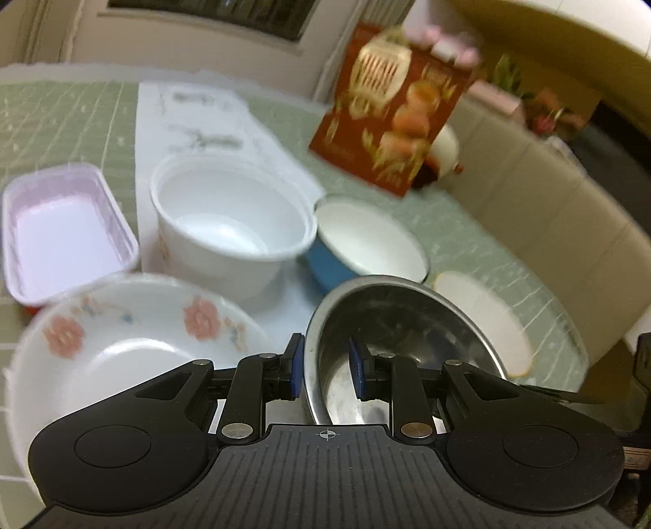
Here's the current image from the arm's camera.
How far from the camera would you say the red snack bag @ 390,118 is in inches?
24
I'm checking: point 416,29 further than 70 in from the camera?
no
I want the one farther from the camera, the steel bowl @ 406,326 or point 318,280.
point 318,280
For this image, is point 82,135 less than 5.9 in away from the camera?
no
